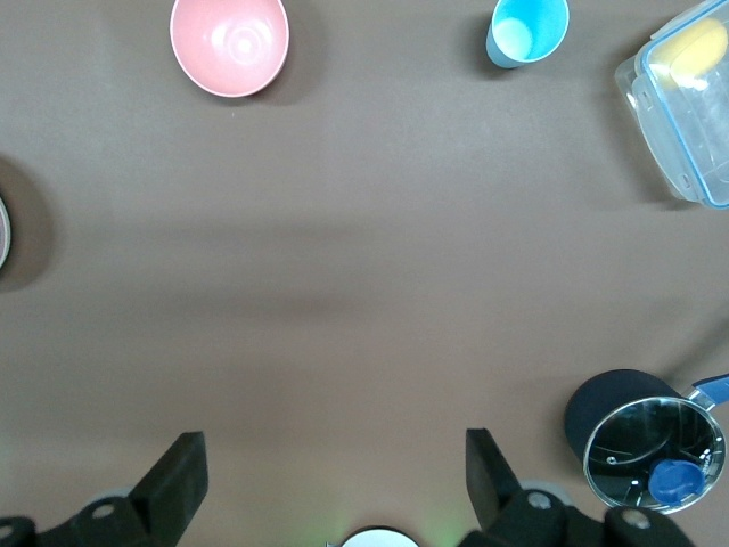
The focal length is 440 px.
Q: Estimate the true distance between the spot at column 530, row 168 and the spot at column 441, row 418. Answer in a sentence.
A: The actual distance between the spot at column 530, row 168 and the spot at column 441, row 418 is close to 368 mm.
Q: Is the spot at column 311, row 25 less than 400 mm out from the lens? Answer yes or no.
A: no
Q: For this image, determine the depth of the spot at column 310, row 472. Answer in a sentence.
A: The camera is separated from the spot at column 310, row 472 by 677 mm.
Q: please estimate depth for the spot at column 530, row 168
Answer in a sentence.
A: The distance from the camera to the spot at column 530, row 168 is 552 mm.
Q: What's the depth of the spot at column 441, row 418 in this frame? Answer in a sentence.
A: Seen from the camera, the spot at column 441, row 418 lies at a depth of 641 mm.
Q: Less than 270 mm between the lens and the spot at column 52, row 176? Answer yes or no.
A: no
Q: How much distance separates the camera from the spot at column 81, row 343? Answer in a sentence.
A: The spot at column 81, row 343 is at a depth of 650 mm.
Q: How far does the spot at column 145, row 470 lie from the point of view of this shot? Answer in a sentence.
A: The camera is separated from the spot at column 145, row 470 by 696 mm.
